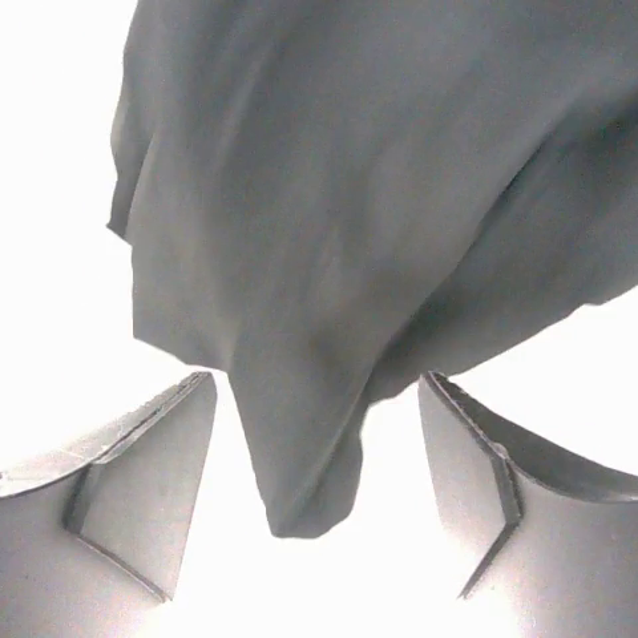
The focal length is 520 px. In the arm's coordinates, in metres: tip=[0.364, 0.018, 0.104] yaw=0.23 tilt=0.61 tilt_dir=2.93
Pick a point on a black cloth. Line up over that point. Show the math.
Black cloth: at (371, 192)
Where the gripper would land: (435, 258)
Error right in the image ~ -0.030 m
Error up in the image ~ 0.021 m
Image right, in the arm's axes = (cos(yaw), sin(yaw)) = (cos(0.23), sin(0.23)) = (0.974, 0.228)
Image up, in the arm's axes = (-sin(yaw), cos(yaw)) = (-0.228, 0.974)
Move = error right * image right + error up * image up = -0.030 * (0.974, 0.228) + 0.021 * (-0.228, 0.974) = (-0.034, 0.014) m
Goal = tip + move = (0.364, 0.018) + (-0.034, 0.014) = (0.330, 0.032) m
Distance to move = sqrt((-0.034)**2 + 0.014**2) = 0.037 m
Lined up before moving (within 0.02 m)? 0.037 >= 0.02, so no
